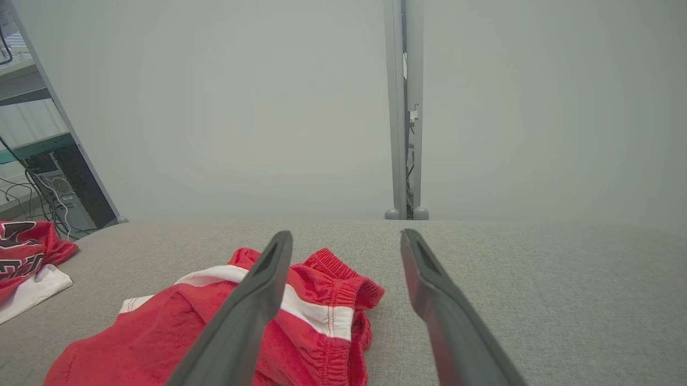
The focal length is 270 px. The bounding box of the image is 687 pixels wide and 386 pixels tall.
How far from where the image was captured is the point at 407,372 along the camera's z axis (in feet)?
0.646

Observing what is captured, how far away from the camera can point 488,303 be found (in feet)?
0.822

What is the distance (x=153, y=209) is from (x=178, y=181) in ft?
0.565

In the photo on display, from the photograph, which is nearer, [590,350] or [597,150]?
[590,350]

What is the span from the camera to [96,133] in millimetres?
813

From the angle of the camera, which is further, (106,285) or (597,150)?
(597,150)

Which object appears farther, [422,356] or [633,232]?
[633,232]

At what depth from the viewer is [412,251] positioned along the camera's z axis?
9.1 cm

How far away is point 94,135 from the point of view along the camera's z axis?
0.818 m

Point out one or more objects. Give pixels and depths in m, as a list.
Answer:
- garment (147, 330): 0.220 m

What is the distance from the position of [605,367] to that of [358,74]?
615 millimetres

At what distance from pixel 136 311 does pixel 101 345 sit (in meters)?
0.037

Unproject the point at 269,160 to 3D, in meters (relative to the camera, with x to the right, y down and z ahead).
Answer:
(-0.204, -0.089, 0.744)

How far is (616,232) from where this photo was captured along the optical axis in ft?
1.141

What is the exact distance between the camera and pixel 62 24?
0.705m

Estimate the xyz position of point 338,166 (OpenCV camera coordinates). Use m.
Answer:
(-0.013, -0.069, 0.712)

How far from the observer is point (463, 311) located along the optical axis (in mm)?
67

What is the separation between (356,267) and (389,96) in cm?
44.6
